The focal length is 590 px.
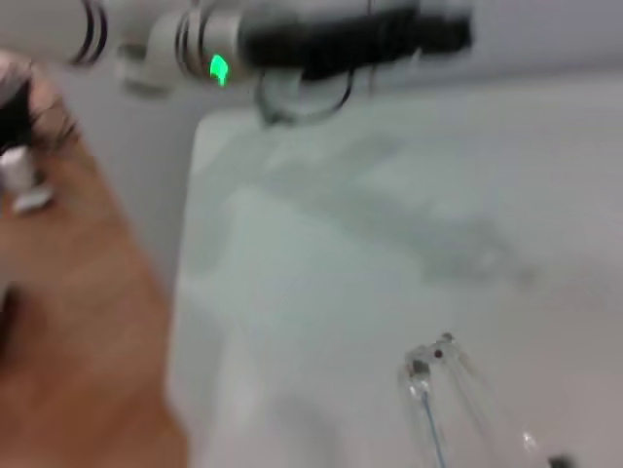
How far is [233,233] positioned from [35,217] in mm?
1147

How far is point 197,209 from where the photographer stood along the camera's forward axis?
0.616 m

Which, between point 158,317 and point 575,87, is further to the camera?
point 158,317

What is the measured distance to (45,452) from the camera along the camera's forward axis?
1.107 meters

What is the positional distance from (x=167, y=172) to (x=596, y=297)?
0.534 metres

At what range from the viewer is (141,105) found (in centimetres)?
69.2

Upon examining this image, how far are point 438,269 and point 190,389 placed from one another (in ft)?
0.788

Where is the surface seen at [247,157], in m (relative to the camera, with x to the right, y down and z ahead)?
(-0.080, -0.090, 0.669)

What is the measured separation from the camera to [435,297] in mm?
515

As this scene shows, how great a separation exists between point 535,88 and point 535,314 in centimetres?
35.2

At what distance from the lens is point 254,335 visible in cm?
49.9

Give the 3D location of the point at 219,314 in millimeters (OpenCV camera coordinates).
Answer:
(-86, 68, 518)

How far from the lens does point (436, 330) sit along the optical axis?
0.491 meters

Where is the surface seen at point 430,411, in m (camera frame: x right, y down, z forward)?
(0.084, 0.130, 0.441)

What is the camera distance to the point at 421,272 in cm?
53.7

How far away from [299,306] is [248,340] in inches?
2.13

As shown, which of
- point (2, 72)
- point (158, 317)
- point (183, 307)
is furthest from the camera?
point (2, 72)

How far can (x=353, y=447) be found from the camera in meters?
0.428

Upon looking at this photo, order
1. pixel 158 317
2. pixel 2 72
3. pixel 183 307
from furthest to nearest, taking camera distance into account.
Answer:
1. pixel 2 72
2. pixel 158 317
3. pixel 183 307

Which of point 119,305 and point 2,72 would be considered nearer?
point 119,305

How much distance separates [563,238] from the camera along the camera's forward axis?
550 mm

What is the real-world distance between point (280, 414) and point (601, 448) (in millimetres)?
226

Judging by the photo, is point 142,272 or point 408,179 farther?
point 142,272
